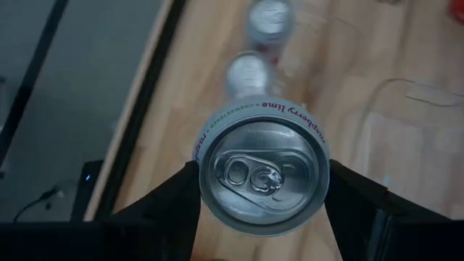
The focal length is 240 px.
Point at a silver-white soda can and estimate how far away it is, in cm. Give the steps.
Pixel: (271, 17)
Edges: (246, 31), (291, 31)
Size in pixels = 291 - 246 = 45 px
Real size ≈ 5.5 cm
Depth = focal length × real size / size in pixels = 240 × 5.5 / 45 = 29.3 cm
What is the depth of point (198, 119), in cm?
39.8
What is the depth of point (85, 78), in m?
1.31
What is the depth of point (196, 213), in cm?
9.9
